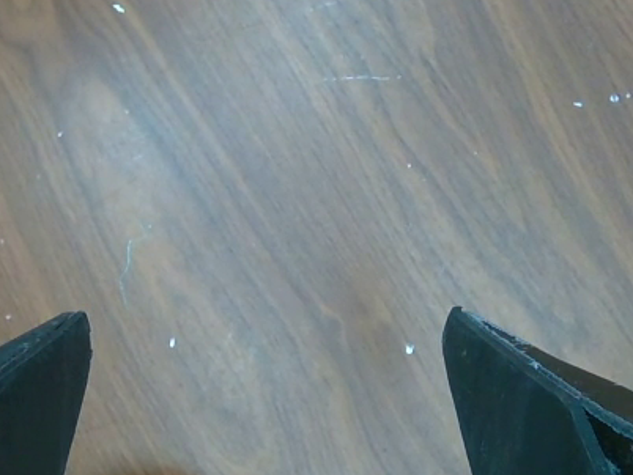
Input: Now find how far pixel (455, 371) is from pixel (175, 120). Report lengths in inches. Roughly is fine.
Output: About 11 in.
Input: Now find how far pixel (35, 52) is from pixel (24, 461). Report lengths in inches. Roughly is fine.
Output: About 14 in.
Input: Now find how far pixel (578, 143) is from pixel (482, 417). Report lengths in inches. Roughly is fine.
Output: About 11 in.
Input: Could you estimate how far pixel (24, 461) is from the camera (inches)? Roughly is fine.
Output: About 4 in.
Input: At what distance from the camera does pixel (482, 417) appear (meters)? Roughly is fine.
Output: About 0.12 m.
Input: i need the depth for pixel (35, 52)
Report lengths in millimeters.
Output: About 391 mm.
